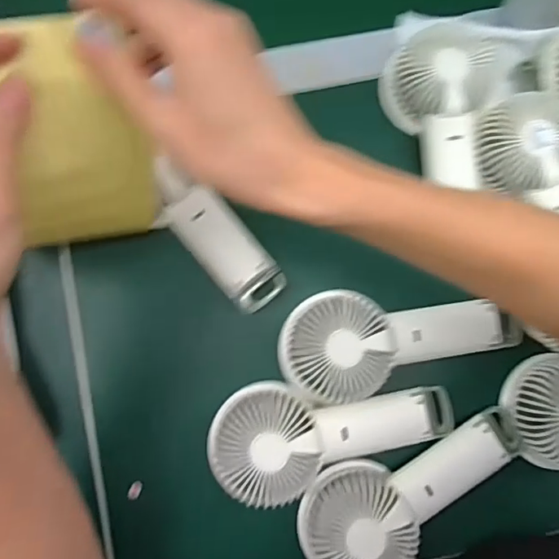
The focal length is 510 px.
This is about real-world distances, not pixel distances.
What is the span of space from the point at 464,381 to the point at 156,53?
332 millimetres

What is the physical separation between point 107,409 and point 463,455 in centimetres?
28.3

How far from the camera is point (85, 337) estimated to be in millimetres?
422

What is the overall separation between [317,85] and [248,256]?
161 mm

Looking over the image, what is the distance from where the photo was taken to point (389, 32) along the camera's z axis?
446 millimetres

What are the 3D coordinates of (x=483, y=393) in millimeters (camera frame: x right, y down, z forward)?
(167, 93, 415)

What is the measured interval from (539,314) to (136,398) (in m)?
0.320

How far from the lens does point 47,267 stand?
42.7 cm

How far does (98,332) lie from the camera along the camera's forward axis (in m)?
0.432

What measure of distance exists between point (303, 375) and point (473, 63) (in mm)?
284

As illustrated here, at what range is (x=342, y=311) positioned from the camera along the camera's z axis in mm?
385

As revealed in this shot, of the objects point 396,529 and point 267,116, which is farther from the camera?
point 396,529

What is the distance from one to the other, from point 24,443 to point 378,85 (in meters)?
0.378

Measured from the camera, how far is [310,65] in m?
0.438

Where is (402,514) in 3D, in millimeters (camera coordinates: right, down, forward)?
(89, 171, 371)

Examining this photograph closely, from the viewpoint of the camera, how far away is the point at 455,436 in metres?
0.388

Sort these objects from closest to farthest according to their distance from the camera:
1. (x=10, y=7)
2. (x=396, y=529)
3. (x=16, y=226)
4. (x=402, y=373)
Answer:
1. (x=16, y=226)
2. (x=396, y=529)
3. (x=402, y=373)
4. (x=10, y=7)

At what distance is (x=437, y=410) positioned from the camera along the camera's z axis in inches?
15.63

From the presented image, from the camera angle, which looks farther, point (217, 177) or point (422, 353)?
point (422, 353)

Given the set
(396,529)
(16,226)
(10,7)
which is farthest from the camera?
(10,7)

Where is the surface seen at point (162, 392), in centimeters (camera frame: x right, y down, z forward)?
(-10.3, 9.9, 45.0)

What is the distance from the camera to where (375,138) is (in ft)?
1.478
